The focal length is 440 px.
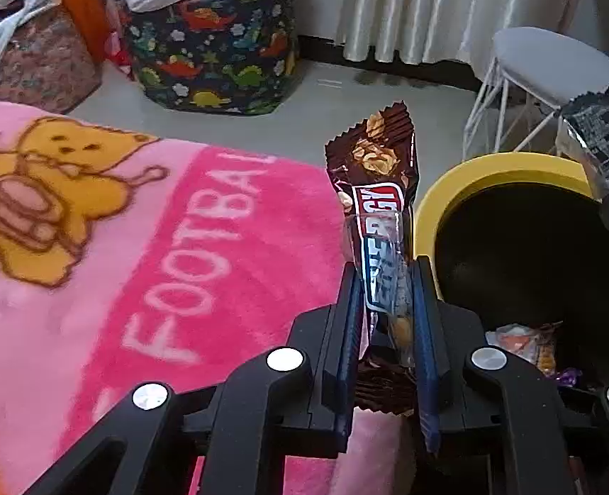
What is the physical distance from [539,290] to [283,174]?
298 millimetres

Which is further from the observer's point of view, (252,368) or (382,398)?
(382,398)

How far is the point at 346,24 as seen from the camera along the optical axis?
4.018ft

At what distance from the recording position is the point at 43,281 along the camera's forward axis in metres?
0.276

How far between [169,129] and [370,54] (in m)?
0.704

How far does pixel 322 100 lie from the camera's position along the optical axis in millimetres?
1318

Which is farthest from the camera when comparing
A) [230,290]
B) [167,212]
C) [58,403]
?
[167,212]

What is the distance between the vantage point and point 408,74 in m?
1.418

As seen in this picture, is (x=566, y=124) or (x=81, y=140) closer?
(x=566, y=124)

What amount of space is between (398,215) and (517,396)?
0.192 feet

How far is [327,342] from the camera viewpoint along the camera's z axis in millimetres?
93

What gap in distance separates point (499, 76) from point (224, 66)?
27.89 inches

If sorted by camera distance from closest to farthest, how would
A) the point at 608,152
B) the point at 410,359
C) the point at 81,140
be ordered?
1. the point at 410,359
2. the point at 608,152
3. the point at 81,140

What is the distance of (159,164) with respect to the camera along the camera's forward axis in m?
0.356

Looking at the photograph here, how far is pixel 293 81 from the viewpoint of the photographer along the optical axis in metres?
1.379

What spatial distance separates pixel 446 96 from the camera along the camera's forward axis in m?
1.377

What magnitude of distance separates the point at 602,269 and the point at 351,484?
0.321 m

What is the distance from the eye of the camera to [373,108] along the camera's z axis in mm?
1306

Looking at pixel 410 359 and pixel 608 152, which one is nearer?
pixel 410 359

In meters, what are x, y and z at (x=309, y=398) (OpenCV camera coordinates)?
(0.000, 0.029, 0.080)

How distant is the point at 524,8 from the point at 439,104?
437 mm

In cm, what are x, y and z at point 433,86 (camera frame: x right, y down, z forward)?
(44.6, -56.0, 140.8)

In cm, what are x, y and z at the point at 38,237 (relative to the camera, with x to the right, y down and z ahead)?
(-21.2, 0.2, 30.0)
